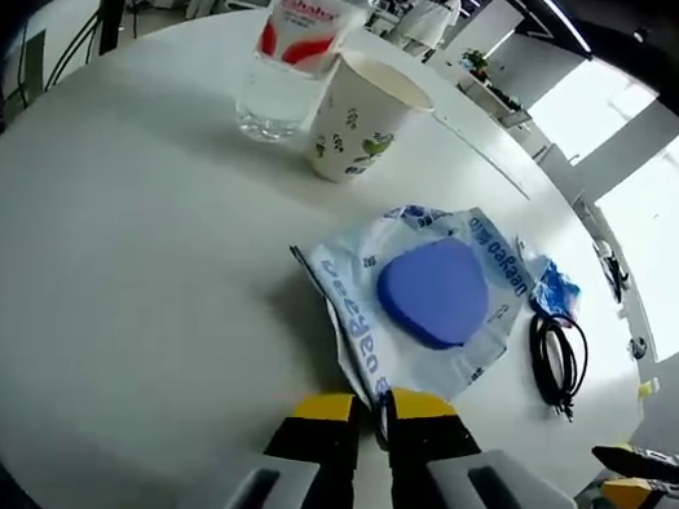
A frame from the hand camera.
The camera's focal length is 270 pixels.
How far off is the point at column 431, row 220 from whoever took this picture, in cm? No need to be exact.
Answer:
About 21 cm.
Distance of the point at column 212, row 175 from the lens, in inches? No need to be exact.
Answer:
6 in.
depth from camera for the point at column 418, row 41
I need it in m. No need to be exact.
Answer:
1.92 m, roughly.
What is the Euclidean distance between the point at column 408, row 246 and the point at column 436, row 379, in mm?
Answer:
Just about 92 mm.
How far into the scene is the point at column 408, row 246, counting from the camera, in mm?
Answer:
187 mm or so.
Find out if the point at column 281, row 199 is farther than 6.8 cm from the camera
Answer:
yes
